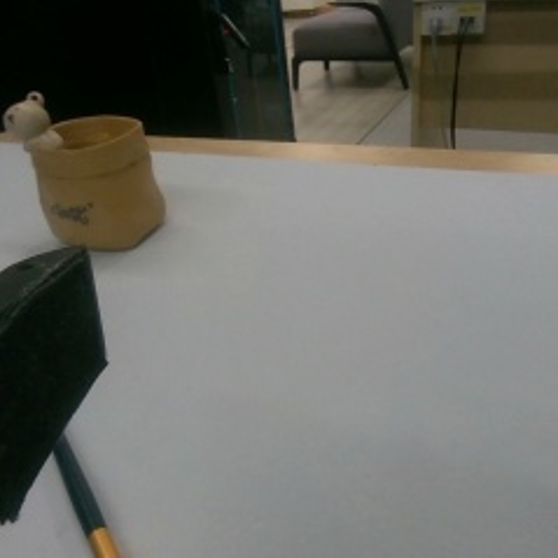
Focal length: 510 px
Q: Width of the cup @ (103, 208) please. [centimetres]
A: About 7.9 cm.
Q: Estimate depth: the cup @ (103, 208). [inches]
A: About 13.5 in.
